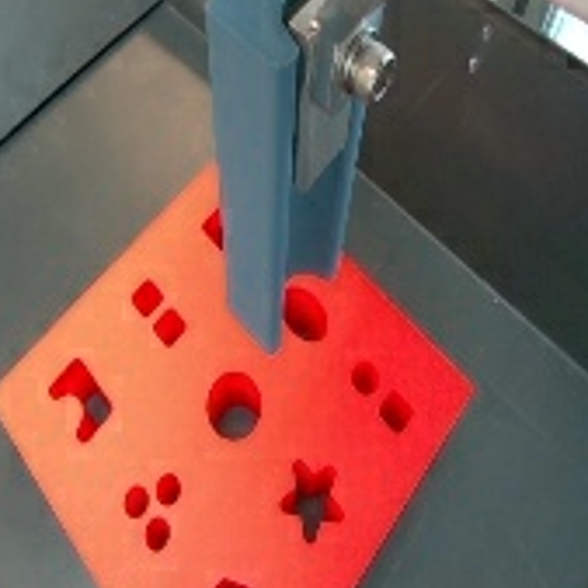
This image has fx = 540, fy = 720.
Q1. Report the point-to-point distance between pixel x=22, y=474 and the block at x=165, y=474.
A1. 4.8 in

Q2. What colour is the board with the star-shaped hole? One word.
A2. Red

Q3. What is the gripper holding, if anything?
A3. Nothing visible

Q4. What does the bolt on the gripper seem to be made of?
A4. It seems to be made of shiny metal.

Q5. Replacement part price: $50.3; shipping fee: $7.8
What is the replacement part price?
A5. The replacement part price is $50.3.

